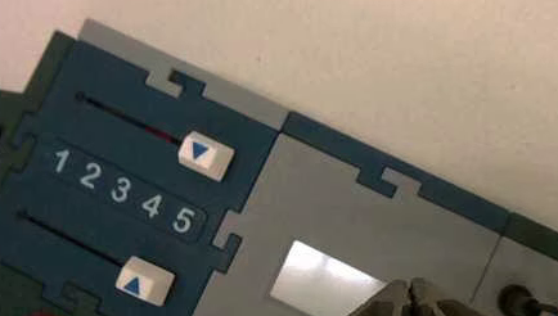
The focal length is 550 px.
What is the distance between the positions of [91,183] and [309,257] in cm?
9.5

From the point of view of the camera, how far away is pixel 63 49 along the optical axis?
254 millimetres

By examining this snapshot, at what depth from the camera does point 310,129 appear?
0.732 ft

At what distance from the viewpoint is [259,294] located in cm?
21.7

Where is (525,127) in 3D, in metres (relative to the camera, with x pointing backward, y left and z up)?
(-0.281, -0.133, 0.017)

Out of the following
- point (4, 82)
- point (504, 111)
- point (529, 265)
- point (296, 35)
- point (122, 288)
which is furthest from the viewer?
point (4, 82)

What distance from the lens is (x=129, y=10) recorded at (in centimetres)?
34.9

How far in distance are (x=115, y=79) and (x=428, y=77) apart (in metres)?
0.159

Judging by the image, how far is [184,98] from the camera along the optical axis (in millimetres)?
237

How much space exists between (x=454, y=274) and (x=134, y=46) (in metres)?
0.162

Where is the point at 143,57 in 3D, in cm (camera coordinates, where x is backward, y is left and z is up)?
(-24.5, 5.4, 4.1)

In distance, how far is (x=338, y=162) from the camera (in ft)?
0.714

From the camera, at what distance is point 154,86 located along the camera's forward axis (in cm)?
24.1

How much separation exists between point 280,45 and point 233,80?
0.034 meters

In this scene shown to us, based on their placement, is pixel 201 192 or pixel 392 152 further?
pixel 392 152

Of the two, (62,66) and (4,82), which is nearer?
(62,66)

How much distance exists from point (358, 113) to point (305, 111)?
0.030m

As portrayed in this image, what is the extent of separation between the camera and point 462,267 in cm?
20.0

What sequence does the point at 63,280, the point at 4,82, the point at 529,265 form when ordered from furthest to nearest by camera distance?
the point at 4,82 → the point at 63,280 → the point at 529,265

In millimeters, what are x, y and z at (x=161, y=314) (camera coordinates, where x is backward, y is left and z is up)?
(-225, 46, -63)

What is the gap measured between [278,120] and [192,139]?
0.035 meters

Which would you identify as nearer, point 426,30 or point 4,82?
point 426,30

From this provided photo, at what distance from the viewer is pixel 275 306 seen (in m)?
0.215
